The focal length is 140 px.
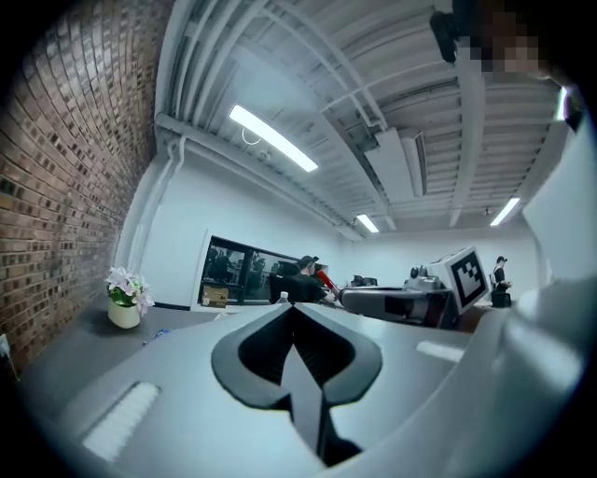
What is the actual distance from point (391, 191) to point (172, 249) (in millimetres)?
3770

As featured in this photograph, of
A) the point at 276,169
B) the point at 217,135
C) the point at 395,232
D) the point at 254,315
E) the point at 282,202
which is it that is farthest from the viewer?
the point at 395,232

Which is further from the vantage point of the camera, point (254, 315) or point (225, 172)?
point (225, 172)

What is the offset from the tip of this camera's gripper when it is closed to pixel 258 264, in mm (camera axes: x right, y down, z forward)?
(-732, 558, 2772)

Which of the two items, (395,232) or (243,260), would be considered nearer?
(243,260)

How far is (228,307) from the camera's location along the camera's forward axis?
243.3 cm

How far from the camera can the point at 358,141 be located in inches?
69.17

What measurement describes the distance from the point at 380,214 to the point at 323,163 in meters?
1.909

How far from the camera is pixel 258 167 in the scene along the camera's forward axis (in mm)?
2203

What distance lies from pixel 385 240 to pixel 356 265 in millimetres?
1164

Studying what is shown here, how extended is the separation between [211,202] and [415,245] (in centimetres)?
490.8

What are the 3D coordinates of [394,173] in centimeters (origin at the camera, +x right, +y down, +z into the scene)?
(152.7, -94.8, 177.7)

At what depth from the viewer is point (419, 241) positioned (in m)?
3.112

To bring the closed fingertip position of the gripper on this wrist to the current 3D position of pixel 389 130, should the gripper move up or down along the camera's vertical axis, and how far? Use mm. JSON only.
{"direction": "up", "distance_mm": 1239}

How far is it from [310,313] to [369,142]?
2242mm

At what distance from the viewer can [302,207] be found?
304.2cm

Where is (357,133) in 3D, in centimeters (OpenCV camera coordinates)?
(90.7, -143.5, 164.0)

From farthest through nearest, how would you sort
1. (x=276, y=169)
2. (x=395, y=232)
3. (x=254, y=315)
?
(x=395, y=232) > (x=276, y=169) > (x=254, y=315)

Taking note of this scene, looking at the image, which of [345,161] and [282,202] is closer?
[345,161]

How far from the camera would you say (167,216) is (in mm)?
1684

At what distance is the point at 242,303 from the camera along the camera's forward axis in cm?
267.0

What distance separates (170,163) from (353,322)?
263.9 centimetres

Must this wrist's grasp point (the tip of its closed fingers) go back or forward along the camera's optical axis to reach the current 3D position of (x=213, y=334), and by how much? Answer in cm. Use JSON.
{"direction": "back", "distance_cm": 5.4}

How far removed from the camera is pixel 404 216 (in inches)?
127.16

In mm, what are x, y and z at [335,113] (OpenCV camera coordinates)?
(534, -1557, 1428)

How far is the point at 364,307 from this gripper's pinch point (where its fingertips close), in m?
0.090

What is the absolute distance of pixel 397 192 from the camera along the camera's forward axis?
2185mm
